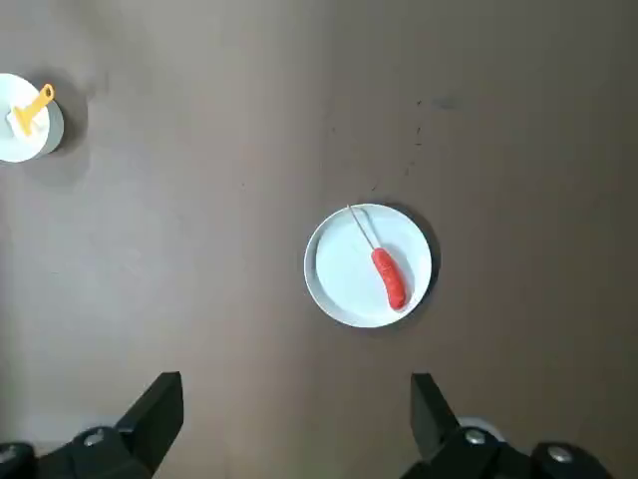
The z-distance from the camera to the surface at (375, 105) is 53.7 centimeters.
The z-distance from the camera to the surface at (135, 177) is 58.3 centimeters.
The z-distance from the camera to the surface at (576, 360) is 57.1 centimeters.
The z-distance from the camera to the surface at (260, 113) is 55.1 centimeters.
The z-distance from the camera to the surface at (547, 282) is 55.6 centimeters.
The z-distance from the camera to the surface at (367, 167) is 55.1 centimeters.
